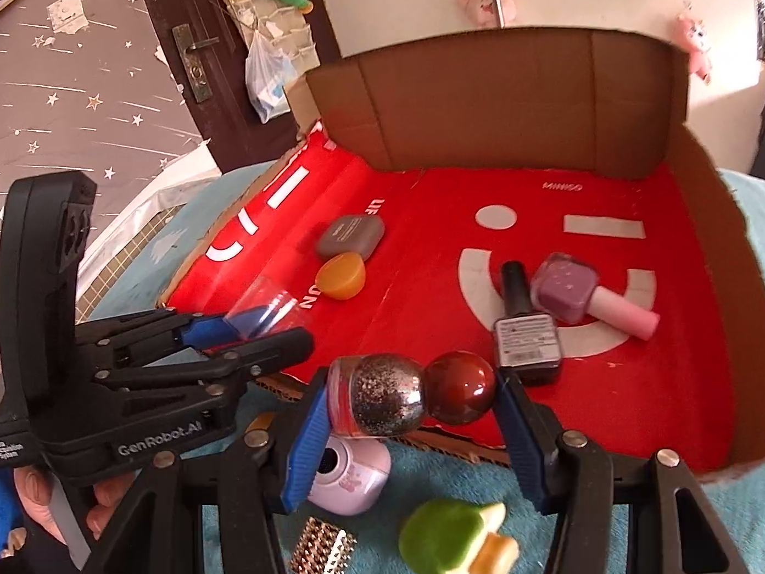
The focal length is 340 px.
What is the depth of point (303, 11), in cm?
87.1
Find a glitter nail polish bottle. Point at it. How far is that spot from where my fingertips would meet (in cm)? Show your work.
Where the fingertips would meet: at (416, 381), depth ≈ 12.9 cm
Glitter nail polish bottle: at (374, 394), depth ≈ 10.1 cm
Forward = object depth - fingertip depth = 10.1 - 12.9 = -2.8 cm
Right of the fingertips ≈ -1.3 cm
Down from the fingertips ≈ -0.4 cm
Total distance = √(forward² + right² + down²) = √((-2.8)² + (-1.3)² + (-0.4)²) = 3.1 cm
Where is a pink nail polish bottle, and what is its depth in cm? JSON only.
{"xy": [567, 290], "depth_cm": 17.4}
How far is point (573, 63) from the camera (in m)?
0.202
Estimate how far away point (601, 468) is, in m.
0.060
